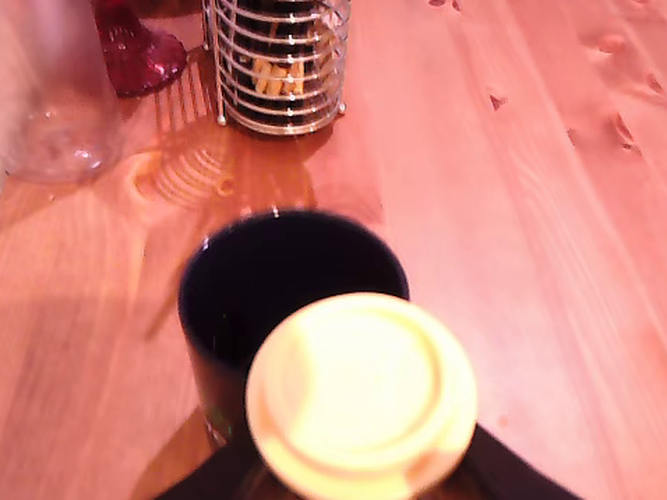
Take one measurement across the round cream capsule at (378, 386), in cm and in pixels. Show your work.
Actual size: about 3.4 cm
Opposite edges: (278, 478), (443, 327)
Size in the image = sqrt((443 - 278)^2 + (478 - 327)^2) = 224 px
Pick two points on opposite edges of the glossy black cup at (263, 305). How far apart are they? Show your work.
Actual size: about 8.2 cm
Opposite edges: (193, 365), (359, 225)
Size in the image = sqrt((359 - 193)^2 + (365 - 225)^2) = 217 px
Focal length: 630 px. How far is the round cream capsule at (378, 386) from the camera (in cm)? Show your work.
Depth = focal length * actual size / size in the image = 630 * 3.4 / 224 = 9.6 cm
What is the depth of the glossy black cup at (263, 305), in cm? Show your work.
Depth = focal length * actual size / size in the image = 630 * 8.2 / 217 = 23.8 cm
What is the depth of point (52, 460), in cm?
27.9
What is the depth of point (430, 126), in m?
0.447
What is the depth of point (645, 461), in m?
0.297
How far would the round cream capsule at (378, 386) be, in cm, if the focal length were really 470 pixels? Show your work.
Depth = focal length * actual size / size in the image = 470 * 3.4 / 224 = 7.1 cm
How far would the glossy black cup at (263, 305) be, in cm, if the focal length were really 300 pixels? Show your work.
Depth = focal length * actual size / size in the image = 300 * 8.2 / 217 = 11.3 cm
